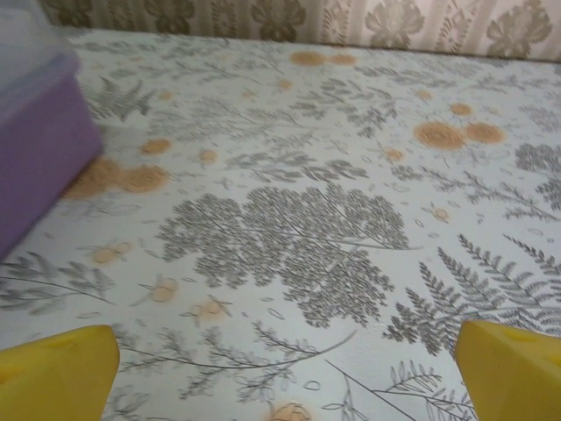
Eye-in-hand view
[request] From the tips of the fingers, how far is it to the purple box at column 49, row 135 (inches)?
[reply] 8.0 inches.
